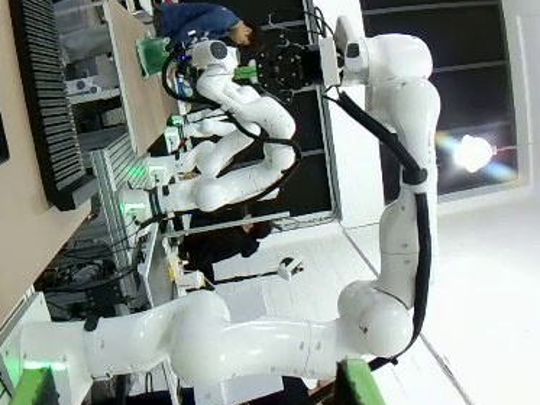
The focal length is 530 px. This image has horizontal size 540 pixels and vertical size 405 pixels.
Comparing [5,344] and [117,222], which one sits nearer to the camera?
[5,344]

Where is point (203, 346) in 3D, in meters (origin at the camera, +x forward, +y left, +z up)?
(0.861, 0.110, -0.245)

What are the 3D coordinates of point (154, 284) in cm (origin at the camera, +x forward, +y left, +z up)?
(214.9, 48.4, -34.6)

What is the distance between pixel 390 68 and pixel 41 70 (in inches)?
23.74

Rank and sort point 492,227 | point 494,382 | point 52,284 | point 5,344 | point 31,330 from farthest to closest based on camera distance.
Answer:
point 492,227
point 494,382
point 52,284
point 31,330
point 5,344

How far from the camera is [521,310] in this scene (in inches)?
154.02

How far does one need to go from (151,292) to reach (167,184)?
1.579 feet

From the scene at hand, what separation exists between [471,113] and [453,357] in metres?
2.981

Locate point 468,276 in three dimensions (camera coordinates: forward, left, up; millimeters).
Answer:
(4529, -1825, -664)

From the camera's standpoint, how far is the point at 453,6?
523.3 cm

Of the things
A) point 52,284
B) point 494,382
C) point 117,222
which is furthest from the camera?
point 494,382

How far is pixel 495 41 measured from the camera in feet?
17.518

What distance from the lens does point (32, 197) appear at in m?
0.748

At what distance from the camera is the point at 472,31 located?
5312mm

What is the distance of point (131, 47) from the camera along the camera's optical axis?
6.693 ft

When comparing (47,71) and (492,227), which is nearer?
(47,71)

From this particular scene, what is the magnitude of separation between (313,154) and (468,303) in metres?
2.414

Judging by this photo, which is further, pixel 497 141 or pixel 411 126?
pixel 497 141

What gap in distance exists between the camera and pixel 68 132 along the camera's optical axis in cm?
92.2

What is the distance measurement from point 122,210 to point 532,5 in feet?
15.868

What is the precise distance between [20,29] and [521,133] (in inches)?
227.86

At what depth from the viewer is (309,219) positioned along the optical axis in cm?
590.5

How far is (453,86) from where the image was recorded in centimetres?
546.3
